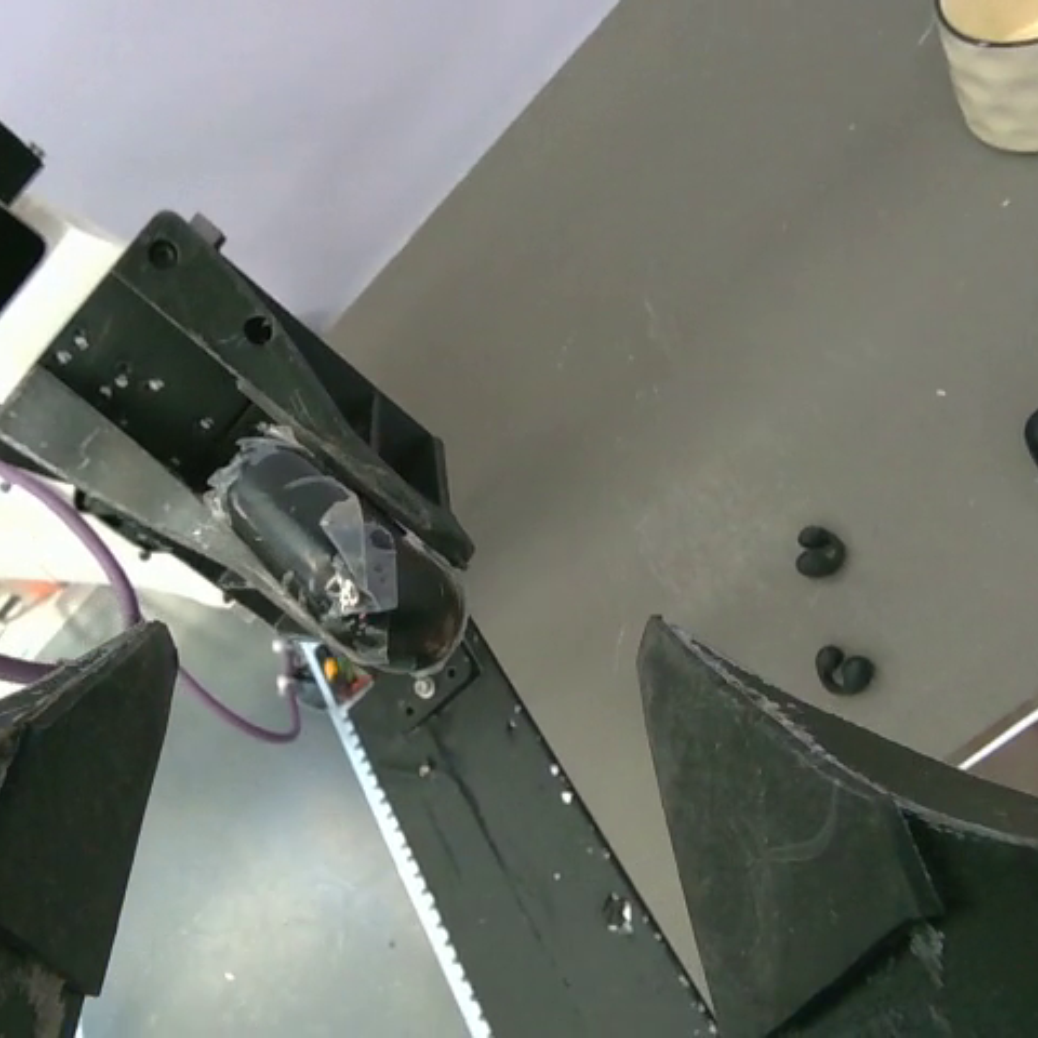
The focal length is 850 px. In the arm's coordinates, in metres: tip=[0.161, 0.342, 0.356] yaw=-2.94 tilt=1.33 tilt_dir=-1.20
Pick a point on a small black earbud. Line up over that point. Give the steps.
Small black earbud: pixel (844, 675)
Where the gripper would land: (823, 798)
Offset right in the image ≈ 0.021 m
Offset up in the image ≈ 0.055 m
Image right, in the arm's axes = (cos(yaw), sin(yaw)) = (cos(-2.94), sin(-2.94)) = (-0.980, -0.200)
Image up, in the arm's axes = (-sin(yaw), cos(yaw)) = (0.200, -0.980)
Move = offset right × image right + offset up × image up = 0.021 × (-0.980, -0.200) + 0.055 × (0.200, -0.980) = (-0.010, -0.058) m
Goal = tip + move = (0.161, 0.342) + (-0.010, -0.058) = (0.151, 0.284) m
Distance to move = √((-0.010)² + (-0.058)²) = 0.059 m
Lined up before moving (within 0.02 m)? 0.059 ≥ 0.02, so no
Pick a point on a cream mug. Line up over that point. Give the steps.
Cream mug: pixel (1030, 63)
Where the gripper would land: (823, 798)
Offset right in the image ≈ 0.157 m
Offset up in the image ≈ 0.299 m
Image right, in the arm's axes = (cos(yaw), sin(yaw)) = (cos(-2.94), sin(-2.94)) = (-0.980, -0.200)
Image up, in the arm's axes = (-sin(yaw), cos(yaw)) = (0.200, -0.980)
Move = offset right × image right + offset up × image up = 0.157 × (-0.980, -0.200) + 0.299 × (0.200, -0.980) = (-0.094, -0.324) m
Goal = tip + move = (0.161, 0.342) + (-0.094, -0.324) = (0.067, 0.018) m
Distance to move = √((-0.094)² + (-0.324)²) = 0.337 m
Lined up before moving (within 0.02 m)? 0.337 ≥ 0.02, so no
